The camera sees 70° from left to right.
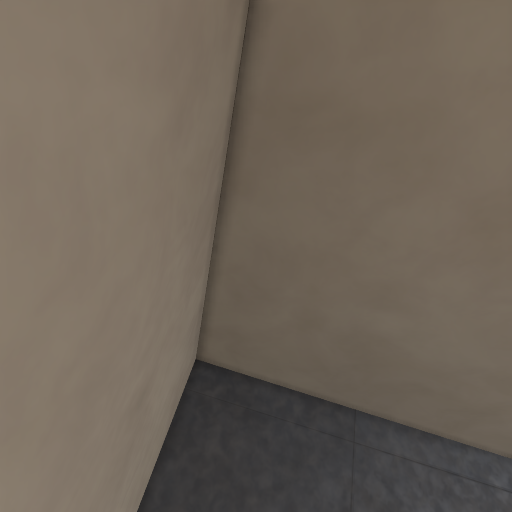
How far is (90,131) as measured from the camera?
0.24 meters

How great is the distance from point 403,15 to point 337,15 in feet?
0.30

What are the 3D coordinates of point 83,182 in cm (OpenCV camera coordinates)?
(-11.9, -5.1, 25.2)

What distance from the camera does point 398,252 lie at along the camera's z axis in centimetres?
82.1

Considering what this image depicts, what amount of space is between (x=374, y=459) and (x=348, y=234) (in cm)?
94.0

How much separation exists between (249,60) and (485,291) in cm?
71.4

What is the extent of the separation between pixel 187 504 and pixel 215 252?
0.79 metres

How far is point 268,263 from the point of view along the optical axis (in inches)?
37.20

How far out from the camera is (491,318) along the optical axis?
2.948ft

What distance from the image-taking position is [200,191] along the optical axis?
61.7 centimetres

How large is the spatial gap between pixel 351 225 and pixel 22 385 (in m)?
0.68

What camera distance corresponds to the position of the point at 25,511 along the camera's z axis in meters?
0.32

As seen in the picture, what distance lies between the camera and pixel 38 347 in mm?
260

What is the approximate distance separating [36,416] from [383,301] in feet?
2.71

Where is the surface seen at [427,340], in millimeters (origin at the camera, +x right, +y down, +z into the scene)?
(476, 234, 1016)

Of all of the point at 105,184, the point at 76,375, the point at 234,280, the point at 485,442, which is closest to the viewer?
the point at 105,184

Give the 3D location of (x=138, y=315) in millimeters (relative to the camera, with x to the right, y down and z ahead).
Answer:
(-154, 78, 480)

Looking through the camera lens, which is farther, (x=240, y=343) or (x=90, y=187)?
(x=240, y=343)

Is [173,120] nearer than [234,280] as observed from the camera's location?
Yes

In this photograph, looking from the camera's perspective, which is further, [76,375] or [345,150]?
[345,150]

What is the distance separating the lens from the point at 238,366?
1.39 m

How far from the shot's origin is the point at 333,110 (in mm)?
633

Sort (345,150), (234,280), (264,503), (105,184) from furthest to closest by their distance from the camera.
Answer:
(264,503), (234,280), (345,150), (105,184)
